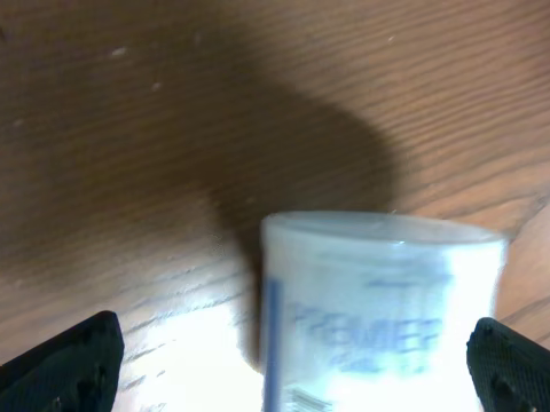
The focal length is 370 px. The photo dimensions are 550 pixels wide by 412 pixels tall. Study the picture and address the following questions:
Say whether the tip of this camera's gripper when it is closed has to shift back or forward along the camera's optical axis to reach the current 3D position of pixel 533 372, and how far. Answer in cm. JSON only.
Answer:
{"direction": "back", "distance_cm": 2.9}

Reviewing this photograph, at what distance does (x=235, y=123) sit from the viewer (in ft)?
0.51

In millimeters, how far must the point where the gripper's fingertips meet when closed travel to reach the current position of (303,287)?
45

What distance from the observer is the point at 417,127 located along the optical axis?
17.5cm

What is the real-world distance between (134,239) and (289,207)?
0.06 m

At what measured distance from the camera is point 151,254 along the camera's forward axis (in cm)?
15.2

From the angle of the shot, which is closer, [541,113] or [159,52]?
[159,52]

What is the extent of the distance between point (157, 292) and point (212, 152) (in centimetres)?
6.1

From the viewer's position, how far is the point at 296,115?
162 millimetres

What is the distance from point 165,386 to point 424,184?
5.81 inches

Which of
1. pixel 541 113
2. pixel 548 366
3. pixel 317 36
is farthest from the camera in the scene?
pixel 541 113

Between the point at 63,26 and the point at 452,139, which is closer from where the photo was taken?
the point at 63,26

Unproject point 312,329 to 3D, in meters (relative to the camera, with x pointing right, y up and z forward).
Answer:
(0.014, -0.046, 0.138)

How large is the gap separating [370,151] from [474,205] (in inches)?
2.58

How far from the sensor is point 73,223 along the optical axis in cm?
14.5

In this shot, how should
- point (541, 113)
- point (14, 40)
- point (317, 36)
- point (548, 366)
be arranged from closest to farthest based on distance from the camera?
point (548, 366)
point (14, 40)
point (317, 36)
point (541, 113)

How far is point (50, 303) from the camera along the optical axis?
0.15 meters

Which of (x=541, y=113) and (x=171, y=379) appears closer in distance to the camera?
(x=171, y=379)

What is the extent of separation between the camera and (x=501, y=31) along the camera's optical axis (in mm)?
182

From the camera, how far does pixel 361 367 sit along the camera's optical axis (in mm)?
133

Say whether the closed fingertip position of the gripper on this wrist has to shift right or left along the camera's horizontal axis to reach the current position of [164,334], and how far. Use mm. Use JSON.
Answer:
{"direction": "left", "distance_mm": 50}

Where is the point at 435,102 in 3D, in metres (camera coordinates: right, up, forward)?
(0.079, 0.051, 0.176)

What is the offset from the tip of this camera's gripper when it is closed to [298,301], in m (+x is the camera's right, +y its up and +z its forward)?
(0.004, -0.002, 0.046)

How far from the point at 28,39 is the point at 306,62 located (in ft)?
0.34

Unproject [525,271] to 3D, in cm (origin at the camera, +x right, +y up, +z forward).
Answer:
(13.8, -3.6, 19.5)

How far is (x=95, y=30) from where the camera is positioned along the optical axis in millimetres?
142

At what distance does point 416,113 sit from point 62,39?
0.494ft
